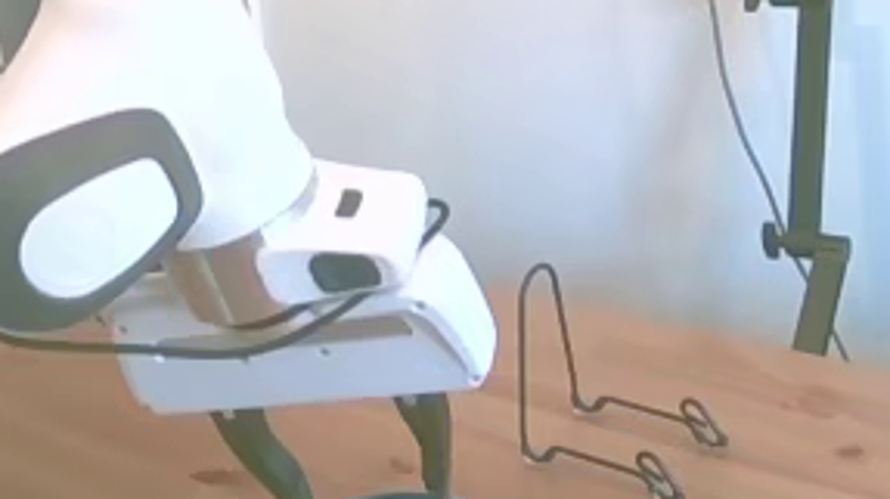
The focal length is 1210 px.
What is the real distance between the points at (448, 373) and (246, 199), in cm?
13.5
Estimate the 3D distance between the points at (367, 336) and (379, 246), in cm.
6.3
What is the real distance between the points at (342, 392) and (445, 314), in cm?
8.4
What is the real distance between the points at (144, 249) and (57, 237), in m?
0.04
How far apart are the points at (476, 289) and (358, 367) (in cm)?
7.0
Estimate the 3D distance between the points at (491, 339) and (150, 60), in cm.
22.2
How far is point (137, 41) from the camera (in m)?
0.51
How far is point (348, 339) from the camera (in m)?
0.59
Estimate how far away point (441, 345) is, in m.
0.58
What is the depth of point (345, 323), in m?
0.59
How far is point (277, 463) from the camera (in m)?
0.66
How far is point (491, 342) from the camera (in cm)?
59.0
